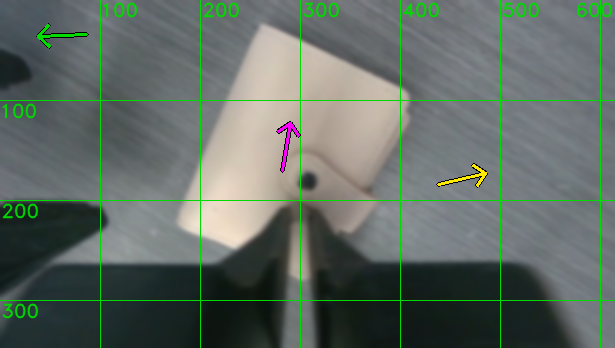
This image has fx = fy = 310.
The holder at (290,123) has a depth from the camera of 13.9 cm.
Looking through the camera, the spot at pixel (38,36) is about 15.5 cm away.
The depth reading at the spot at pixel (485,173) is 15.2 cm.
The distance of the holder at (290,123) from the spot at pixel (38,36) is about 13.5 cm.
